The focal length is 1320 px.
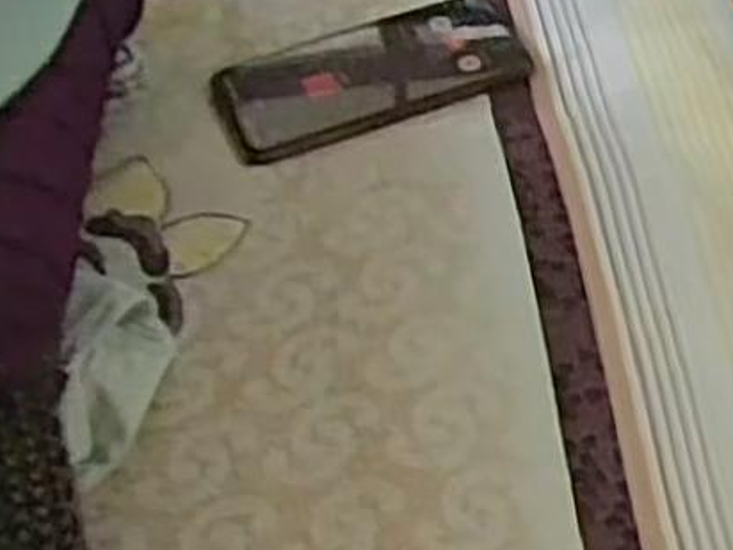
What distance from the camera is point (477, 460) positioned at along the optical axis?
56.8 centimetres

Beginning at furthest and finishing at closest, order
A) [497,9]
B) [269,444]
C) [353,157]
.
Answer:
1. [497,9]
2. [353,157]
3. [269,444]

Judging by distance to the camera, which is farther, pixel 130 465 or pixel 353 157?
pixel 353 157

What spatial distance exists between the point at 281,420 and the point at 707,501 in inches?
7.47

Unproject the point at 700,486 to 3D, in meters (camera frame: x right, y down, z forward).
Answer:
(0.146, 0.093, 0.572)

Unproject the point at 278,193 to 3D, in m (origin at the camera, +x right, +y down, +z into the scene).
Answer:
(-0.046, -0.043, 0.696)

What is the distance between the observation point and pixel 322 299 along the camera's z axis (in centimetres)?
63.9

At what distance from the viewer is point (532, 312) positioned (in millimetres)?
620

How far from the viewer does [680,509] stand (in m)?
0.563

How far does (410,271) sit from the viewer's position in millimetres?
647

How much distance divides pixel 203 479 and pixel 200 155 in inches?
8.29

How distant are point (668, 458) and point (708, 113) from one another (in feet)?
0.790

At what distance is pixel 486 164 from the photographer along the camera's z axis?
0.687 metres

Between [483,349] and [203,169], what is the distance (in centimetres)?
19.8

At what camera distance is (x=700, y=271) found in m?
0.653

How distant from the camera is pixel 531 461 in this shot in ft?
1.859

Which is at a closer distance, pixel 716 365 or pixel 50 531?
pixel 50 531

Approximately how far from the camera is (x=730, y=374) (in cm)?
60.9

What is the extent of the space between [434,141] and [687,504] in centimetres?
24.8

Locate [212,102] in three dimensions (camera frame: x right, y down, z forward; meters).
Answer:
(-0.086, -0.097, 0.745)

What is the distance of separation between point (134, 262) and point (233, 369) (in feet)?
0.307

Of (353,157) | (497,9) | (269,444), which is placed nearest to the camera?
(269,444)

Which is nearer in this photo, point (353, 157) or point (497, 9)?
point (353, 157)
